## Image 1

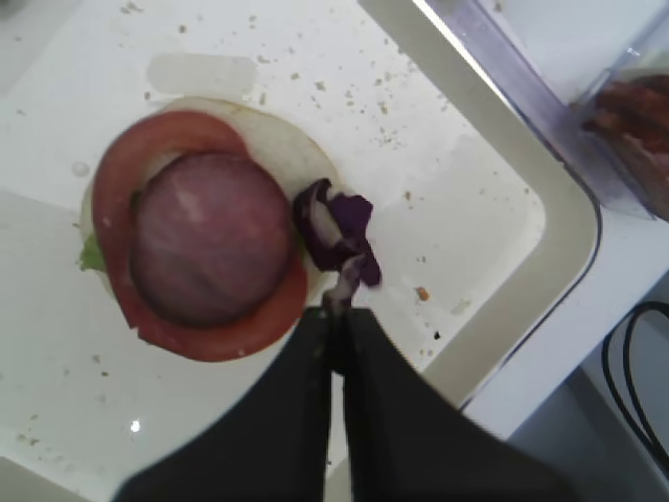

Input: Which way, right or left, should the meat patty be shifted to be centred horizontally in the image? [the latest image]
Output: right
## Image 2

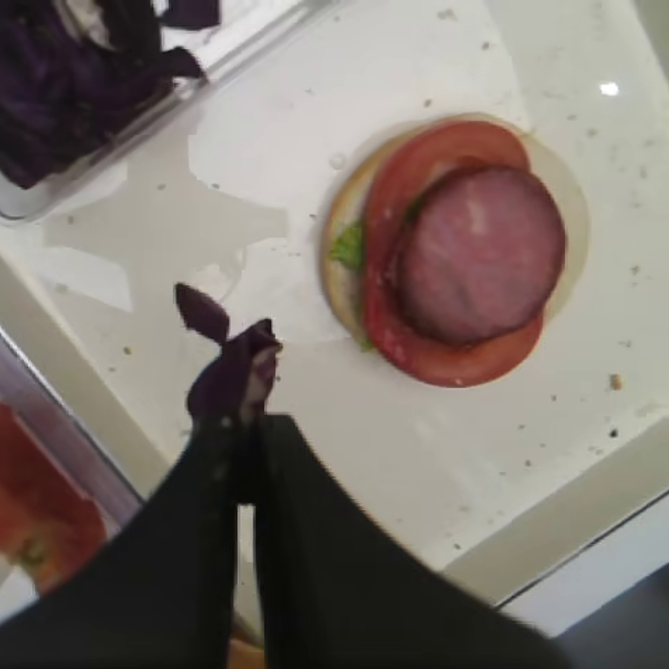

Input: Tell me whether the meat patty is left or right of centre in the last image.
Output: right
